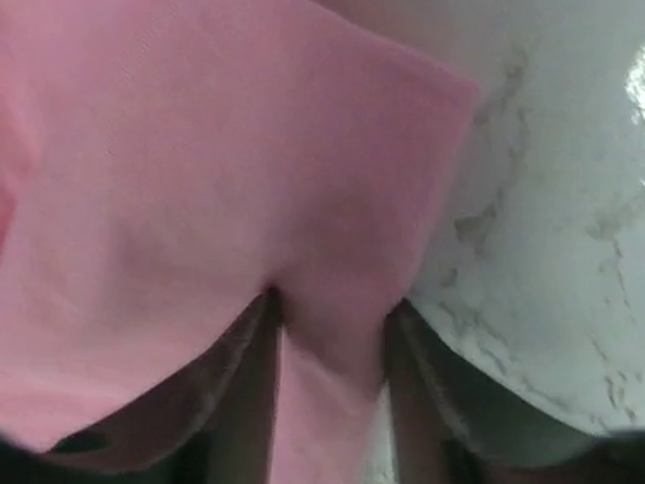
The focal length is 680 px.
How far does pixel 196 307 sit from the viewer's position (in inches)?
6.09

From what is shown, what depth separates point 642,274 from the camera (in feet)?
0.435

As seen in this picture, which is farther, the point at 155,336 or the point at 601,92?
the point at 155,336

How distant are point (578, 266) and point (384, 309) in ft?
0.135

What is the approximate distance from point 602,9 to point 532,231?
44 millimetres

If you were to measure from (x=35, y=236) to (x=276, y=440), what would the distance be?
0.074m

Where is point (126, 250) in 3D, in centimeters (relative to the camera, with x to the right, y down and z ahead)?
(-4.4, 0.2, 15.1)

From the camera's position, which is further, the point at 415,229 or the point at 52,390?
the point at 52,390

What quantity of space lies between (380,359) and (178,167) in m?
0.061

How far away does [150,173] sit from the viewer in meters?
0.145

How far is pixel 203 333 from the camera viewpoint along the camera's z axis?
0.157 meters

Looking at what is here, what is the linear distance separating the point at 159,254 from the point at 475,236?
2.72 inches

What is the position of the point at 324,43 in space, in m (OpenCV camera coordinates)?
(0.000, -0.038, 0.128)

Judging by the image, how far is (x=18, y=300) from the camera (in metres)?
0.159

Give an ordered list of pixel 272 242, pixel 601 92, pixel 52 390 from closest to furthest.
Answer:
pixel 601 92
pixel 272 242
pixel 52 390

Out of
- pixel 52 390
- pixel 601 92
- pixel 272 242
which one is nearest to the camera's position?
pixel 601 92

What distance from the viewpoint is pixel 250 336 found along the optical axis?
0.117m

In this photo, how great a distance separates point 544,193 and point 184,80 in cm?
7.6

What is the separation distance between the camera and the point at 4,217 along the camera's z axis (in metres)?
0.163

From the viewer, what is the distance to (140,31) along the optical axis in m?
0.138

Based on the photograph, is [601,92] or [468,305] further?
[468,305]

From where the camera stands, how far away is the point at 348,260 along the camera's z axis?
14.2cm

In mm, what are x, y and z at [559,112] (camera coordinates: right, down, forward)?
(45, -25, 126)
